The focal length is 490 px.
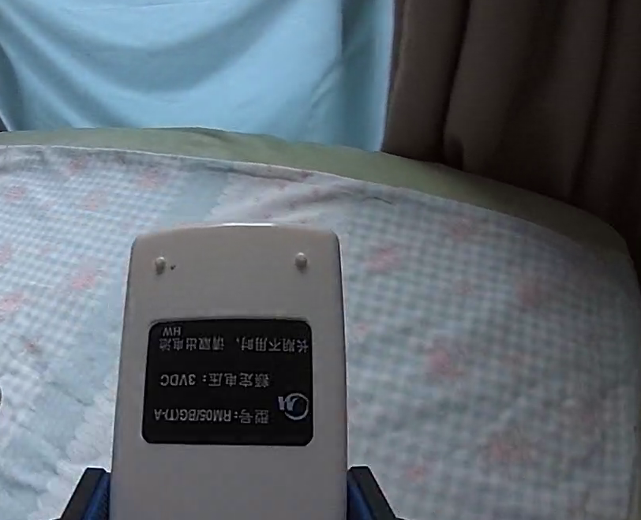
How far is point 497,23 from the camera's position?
1.838ft

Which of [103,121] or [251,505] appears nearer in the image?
[251,505]

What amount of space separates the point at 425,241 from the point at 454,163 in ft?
0.749

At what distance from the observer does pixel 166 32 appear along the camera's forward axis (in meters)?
0.904

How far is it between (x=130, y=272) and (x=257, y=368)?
42 millimetres

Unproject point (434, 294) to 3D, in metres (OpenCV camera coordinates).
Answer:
(0.128, 0.035, 0.532)

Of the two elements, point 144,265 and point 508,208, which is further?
point 508,208

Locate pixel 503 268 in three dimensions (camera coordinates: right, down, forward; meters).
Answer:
(0.222, 0.002, 0.559)

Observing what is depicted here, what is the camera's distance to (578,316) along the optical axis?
1.676ft

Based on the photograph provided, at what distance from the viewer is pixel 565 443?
1.323 ft

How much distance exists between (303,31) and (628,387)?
77.6 centimetres

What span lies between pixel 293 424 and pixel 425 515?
1.068 feet

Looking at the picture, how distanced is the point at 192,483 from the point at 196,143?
720 mm

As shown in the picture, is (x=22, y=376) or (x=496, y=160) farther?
(x=496, y=160)

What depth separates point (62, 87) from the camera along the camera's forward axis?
41.19 inches

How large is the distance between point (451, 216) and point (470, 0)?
0.982 feet

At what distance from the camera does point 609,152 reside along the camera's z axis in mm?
640

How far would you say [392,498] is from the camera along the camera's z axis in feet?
1.222

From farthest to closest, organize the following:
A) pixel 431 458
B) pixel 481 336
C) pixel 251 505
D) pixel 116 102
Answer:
pixel 116 102, pixel 481 336, pixel 431 458, pixel 251 505

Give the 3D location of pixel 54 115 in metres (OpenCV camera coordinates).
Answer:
(-0.678, -0.419, 1.118)

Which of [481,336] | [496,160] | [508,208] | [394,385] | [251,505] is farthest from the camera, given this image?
[496,160]

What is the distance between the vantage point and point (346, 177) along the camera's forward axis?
0.657 metres

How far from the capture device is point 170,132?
79.5cm
